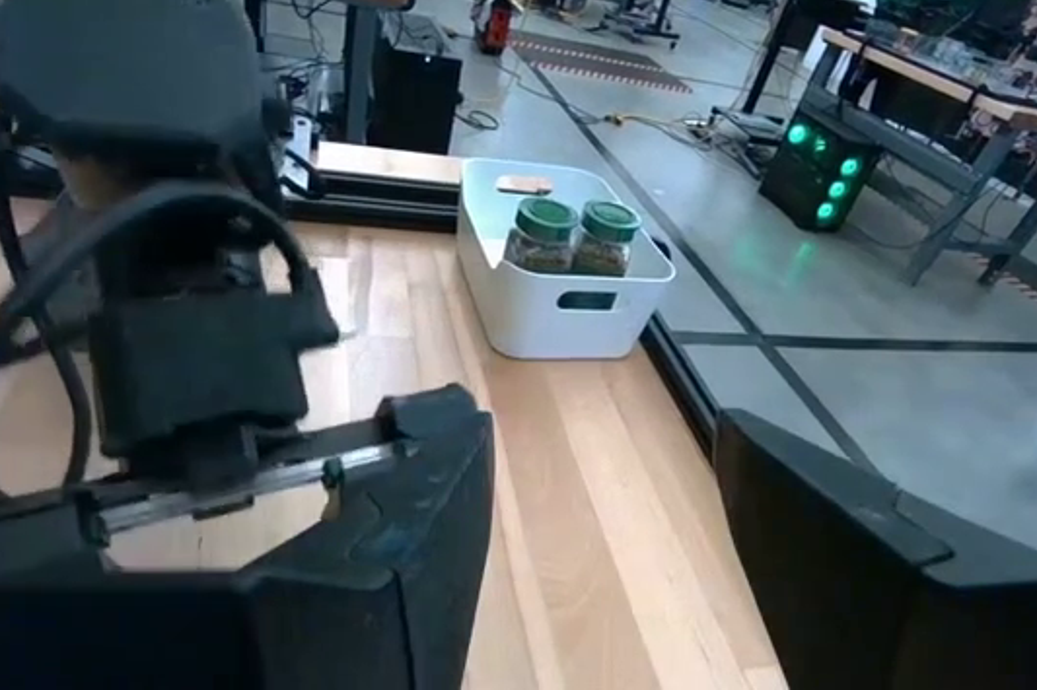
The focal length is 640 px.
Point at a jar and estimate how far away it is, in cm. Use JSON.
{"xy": [545, 222], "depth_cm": 43.8}
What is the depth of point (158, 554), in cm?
30.2
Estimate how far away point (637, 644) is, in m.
0.32
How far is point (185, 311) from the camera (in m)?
0.17
